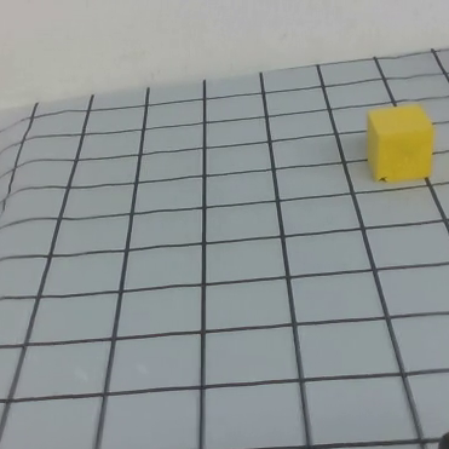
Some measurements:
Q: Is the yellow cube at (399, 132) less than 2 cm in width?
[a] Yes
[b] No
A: [b] No
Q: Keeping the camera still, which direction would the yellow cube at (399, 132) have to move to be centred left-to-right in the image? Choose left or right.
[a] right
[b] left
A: [b] left
